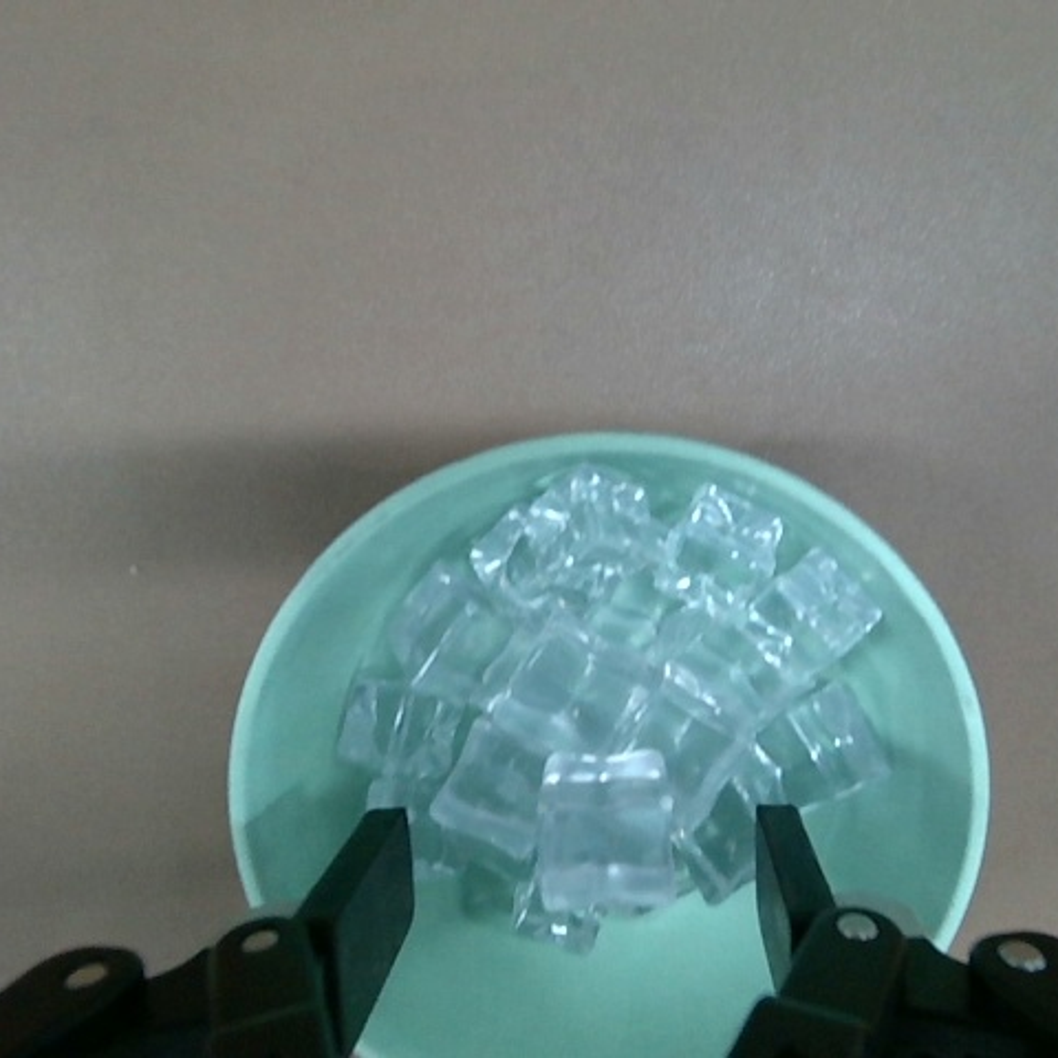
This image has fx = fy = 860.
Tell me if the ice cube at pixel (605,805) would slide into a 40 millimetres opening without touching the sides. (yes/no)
yes
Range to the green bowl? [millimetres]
Depth: 181 millimetres.
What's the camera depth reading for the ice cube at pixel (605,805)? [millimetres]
177 millimetres from the camera.
